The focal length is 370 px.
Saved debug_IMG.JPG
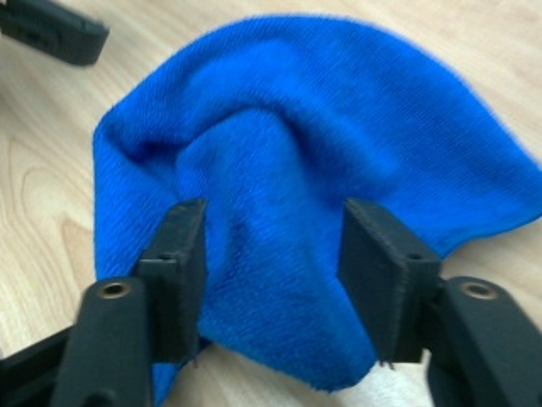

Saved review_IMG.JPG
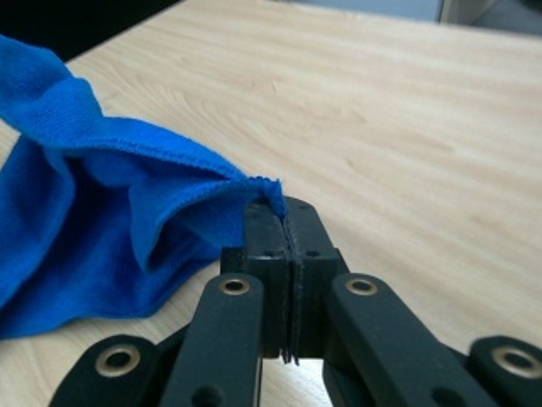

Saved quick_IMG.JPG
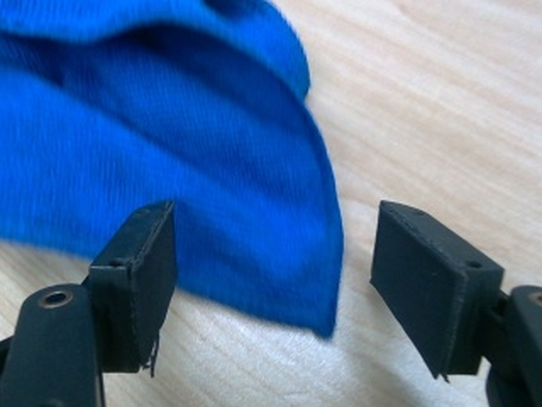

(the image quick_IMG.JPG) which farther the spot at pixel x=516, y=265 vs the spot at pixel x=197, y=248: the spot at pixel x=516, y=265
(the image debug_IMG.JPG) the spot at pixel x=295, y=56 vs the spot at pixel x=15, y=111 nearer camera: the spot at pixel x=295, y=56
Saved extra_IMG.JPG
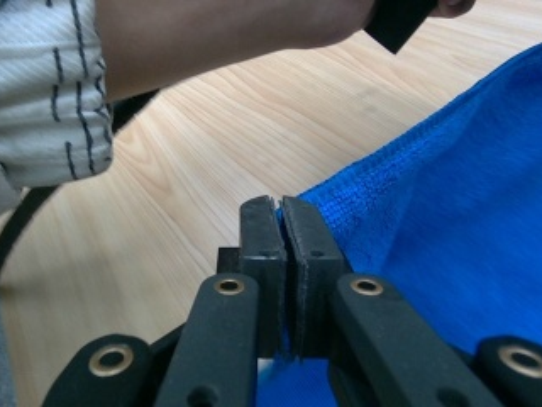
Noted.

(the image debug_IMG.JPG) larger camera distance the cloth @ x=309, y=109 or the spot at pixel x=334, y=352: the cloth @ x=309, y=109
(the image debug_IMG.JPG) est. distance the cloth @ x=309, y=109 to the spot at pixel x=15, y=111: 7.0 inches
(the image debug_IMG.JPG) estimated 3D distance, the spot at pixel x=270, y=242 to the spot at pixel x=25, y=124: 6.8 inches
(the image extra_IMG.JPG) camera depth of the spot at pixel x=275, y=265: 3.0 inches
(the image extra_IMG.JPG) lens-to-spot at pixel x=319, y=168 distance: 10.5 inches
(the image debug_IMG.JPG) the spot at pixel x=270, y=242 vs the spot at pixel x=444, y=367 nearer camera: the spot at pixel x=444, y=367
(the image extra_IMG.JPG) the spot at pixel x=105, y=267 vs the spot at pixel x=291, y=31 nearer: the spot at pixel x=291, y=31
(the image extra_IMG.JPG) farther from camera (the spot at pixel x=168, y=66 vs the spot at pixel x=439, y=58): the spot at pixel x=439, y=58
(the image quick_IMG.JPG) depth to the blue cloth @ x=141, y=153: 3.8 inches
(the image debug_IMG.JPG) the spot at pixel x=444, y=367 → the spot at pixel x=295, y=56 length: 5.1 inches
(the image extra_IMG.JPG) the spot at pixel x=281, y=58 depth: 15.3 inches
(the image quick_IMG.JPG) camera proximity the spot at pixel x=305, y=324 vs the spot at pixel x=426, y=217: the spot at pixel x=426, y=217
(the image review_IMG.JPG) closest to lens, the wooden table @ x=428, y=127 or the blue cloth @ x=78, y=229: the blue cloth
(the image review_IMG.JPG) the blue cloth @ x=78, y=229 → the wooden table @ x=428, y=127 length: 10.7 inches
